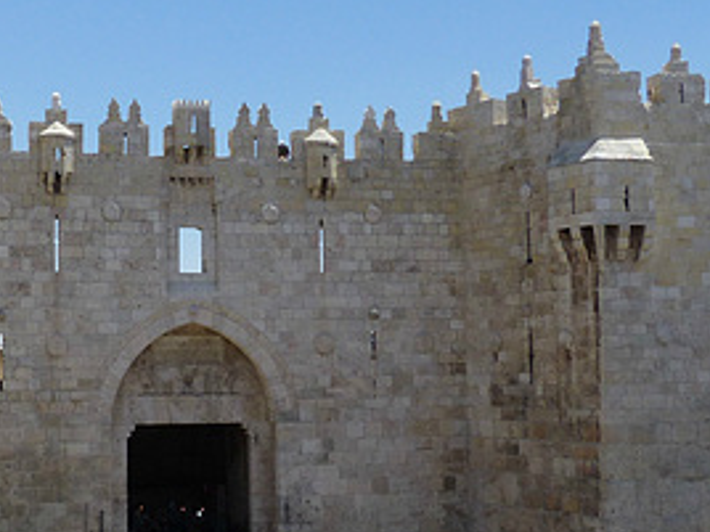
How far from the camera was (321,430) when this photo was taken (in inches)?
1110

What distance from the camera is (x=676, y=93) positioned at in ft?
87.8

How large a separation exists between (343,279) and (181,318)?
3851mm

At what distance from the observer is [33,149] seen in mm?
26470

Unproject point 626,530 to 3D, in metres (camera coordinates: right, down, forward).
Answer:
(5.20, 5.15, 25.28)

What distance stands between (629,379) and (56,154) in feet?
41.1

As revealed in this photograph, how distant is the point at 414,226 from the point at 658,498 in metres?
7.99

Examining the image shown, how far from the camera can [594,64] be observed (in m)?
26.0

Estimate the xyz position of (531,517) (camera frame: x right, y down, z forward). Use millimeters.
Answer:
(3630, 5272, 26974)

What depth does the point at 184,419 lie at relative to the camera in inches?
1107

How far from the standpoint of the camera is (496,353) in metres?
28.5

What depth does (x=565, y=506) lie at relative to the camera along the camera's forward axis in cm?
2609

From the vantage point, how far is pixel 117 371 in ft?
87.6

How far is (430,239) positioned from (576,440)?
593 centimetres

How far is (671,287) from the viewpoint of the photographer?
1030 inches

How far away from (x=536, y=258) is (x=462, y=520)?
247 inches

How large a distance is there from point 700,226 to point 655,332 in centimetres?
242

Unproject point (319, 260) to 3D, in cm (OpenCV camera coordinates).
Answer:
(-83, -12, 2848)
